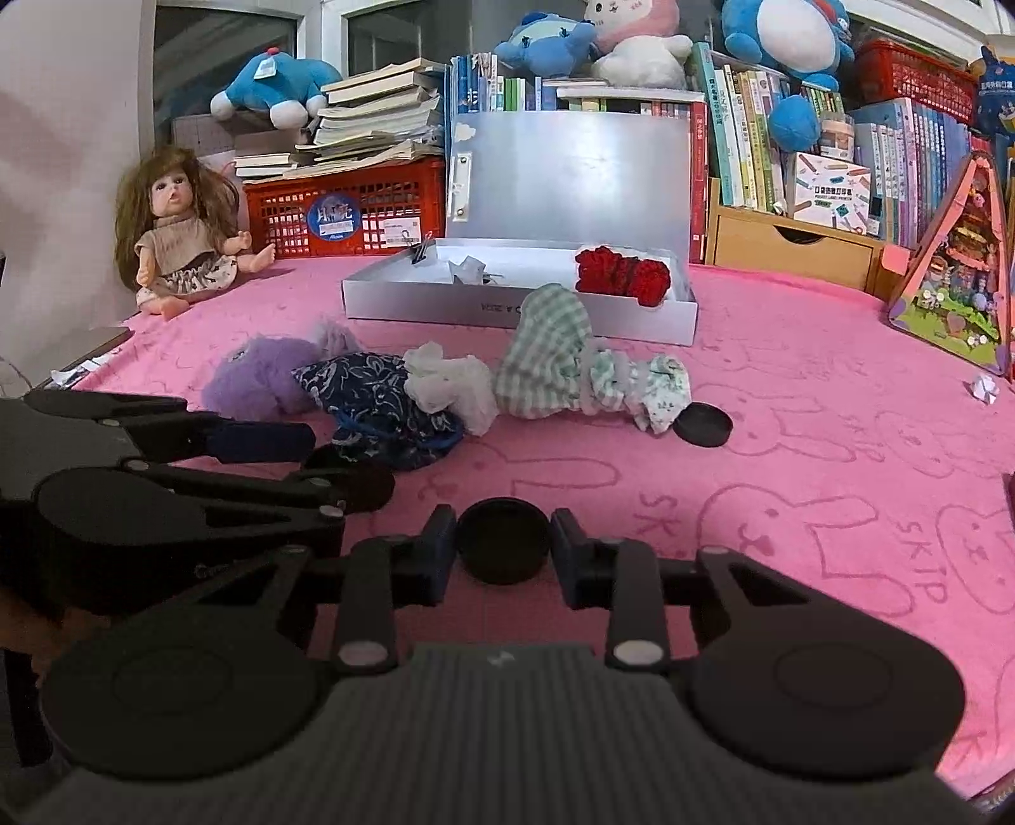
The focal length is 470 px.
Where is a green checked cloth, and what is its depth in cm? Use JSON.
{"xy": [555, 368], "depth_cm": 21.8}
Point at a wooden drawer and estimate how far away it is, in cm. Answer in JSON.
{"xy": [748, 242], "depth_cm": 53.4}
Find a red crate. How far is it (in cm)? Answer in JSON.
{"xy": [410, 190], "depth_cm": 61.8}
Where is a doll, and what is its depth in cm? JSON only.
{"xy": [181, 247], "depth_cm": 50.0}
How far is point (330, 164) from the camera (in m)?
0.546
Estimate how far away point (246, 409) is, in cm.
23.0
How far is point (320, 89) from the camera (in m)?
0.572
